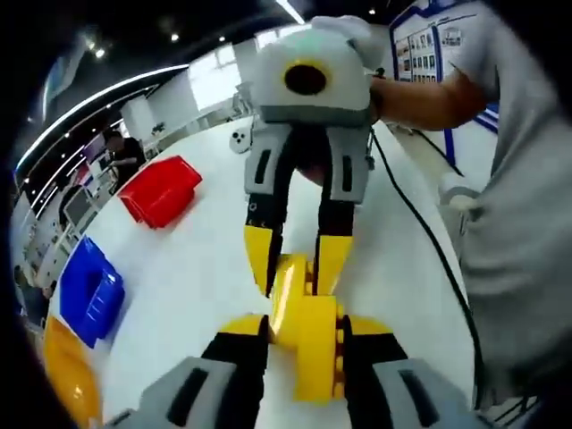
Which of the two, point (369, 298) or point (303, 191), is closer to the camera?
point (369, 298)

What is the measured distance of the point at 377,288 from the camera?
13.3cm

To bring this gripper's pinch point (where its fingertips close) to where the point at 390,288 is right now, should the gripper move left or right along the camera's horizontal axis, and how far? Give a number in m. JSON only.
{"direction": "right", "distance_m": 0.074}

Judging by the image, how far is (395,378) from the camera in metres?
0.04

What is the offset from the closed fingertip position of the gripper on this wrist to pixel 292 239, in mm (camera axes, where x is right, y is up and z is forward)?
(-4, 42, 60)

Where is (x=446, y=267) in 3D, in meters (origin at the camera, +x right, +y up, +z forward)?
(0.131, -0.033, 0.128)

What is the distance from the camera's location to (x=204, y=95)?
3467 millimetres

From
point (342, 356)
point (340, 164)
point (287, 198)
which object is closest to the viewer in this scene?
point (342, 356)

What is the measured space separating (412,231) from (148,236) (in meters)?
0.37

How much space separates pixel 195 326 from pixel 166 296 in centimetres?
5.9

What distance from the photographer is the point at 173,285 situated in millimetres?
165

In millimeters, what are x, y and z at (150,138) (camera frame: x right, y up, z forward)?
(-3177, 1966, 2713)

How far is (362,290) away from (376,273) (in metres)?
0.02

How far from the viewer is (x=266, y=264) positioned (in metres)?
0.12

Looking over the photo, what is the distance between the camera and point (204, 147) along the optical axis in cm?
54.4

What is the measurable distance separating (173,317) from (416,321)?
210mm

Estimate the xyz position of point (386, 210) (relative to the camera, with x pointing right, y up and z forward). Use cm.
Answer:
(9.6, 2.2, 19.0)

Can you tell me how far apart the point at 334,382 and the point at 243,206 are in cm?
22.0

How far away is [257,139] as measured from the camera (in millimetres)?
127

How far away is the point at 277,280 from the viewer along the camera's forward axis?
12.0 cm

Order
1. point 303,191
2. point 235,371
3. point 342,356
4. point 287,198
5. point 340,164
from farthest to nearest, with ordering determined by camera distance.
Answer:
point 303,191 > point 287,198 > point 340,164 > point 342,356 > point 235,371

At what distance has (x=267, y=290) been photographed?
0.12 m

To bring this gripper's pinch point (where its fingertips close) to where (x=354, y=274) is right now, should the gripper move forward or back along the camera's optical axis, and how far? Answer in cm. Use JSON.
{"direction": "forward", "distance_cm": 2.2}

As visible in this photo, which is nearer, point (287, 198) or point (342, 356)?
point (342, 356)

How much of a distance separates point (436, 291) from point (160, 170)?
0.46 meters

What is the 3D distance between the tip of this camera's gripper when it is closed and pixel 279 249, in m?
0.04

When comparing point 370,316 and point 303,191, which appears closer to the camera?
point 370,316
